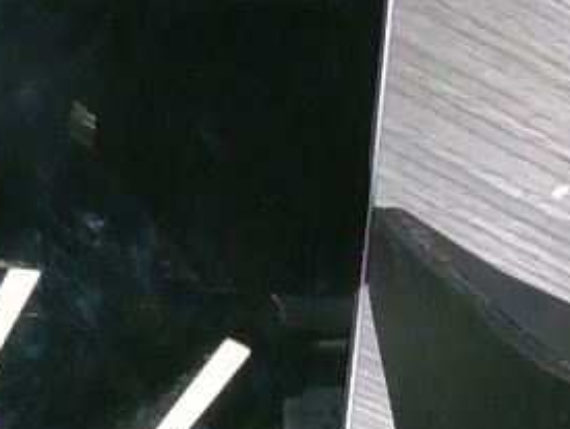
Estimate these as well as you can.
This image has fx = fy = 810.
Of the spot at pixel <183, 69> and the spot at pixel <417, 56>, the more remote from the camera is the spot at pixel <417, 56>.
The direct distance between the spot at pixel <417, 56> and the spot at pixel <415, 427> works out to 4.0 inches.
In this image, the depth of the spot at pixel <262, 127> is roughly 5.4 inches.
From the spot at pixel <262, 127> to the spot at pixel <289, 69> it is 0.4 inches.
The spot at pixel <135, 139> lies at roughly 5.3 inches from the camera.
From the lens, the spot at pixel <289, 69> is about 5.2 inches away.
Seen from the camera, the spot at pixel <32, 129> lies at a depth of 5.3 inches.
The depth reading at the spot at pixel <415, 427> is 4.7 inches.
